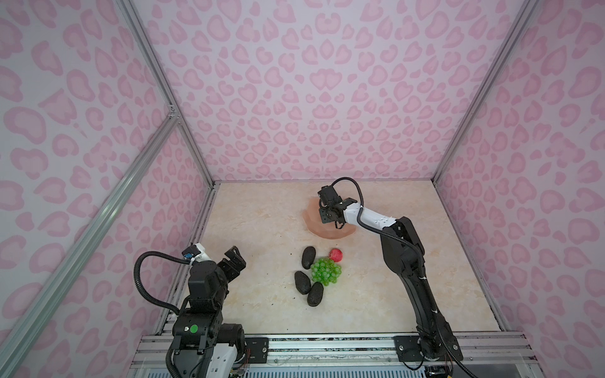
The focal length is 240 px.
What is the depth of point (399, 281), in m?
0.662
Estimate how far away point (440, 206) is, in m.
1.134
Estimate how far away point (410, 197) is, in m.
1.179
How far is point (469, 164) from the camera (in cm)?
103.0
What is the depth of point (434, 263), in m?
0.943
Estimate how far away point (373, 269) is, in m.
0.929
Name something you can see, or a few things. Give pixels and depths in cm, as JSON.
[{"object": "green fake grape bunch", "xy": [324, 271], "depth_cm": 86.0}]
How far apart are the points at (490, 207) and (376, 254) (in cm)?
47.3
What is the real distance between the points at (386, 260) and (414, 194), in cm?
65.4
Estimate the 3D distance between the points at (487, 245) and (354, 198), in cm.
56.9
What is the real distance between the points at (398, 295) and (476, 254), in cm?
41.4
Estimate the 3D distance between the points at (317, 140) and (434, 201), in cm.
64.4
